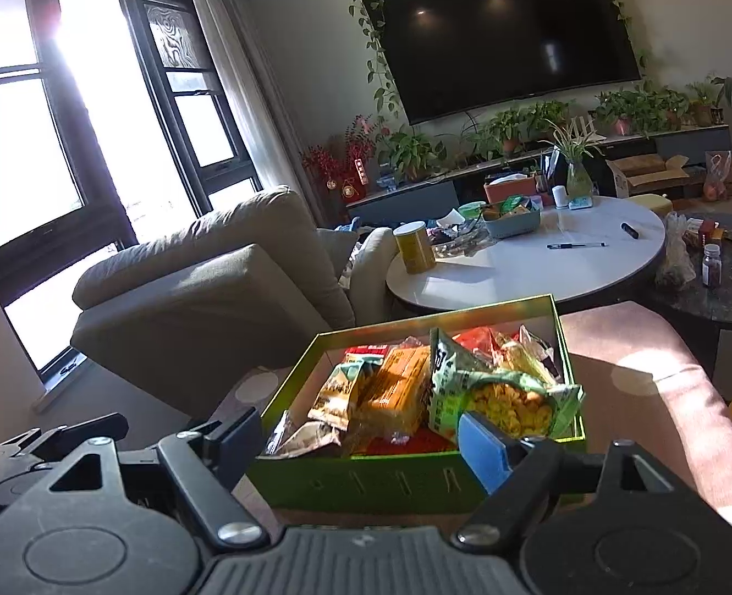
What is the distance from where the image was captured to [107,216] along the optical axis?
131.0cm

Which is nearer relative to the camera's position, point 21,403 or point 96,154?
point 21,403

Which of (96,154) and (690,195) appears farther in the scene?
(690,195)

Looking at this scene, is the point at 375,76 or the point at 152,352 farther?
the point at 375,76

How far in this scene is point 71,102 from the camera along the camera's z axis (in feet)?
3.76

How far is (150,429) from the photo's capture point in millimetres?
1221

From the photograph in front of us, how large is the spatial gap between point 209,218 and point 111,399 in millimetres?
809

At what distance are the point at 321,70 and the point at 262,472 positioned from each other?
8.593 ft

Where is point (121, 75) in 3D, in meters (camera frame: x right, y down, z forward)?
(-1.161, -1.087, 1.490)

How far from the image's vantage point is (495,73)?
7.050 feet

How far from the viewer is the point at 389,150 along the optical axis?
7.963ft

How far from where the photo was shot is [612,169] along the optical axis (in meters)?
1.93

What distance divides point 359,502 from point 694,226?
1060mm

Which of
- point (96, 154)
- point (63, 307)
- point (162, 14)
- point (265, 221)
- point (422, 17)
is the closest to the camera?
point (265, 221)

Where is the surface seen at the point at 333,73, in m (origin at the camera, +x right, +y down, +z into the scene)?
(-0.203, -1.451, 2.357)

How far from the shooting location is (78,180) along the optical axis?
119.5 centimetres

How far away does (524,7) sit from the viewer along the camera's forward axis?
74.96 inches

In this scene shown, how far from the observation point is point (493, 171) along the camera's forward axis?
7.447 ft

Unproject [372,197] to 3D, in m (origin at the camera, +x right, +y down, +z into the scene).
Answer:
(0.038, -0.615, 2.472)

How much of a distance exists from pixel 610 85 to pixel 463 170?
46.47 inches

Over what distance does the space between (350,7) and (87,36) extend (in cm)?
158.9

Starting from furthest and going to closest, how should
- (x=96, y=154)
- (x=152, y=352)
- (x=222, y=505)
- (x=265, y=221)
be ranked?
1. (x=96, y=154)
2. (x=152, y=352)
3. (x=265, y=221)
4. (x=222, y=505)

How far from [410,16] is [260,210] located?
216.8 centimetres
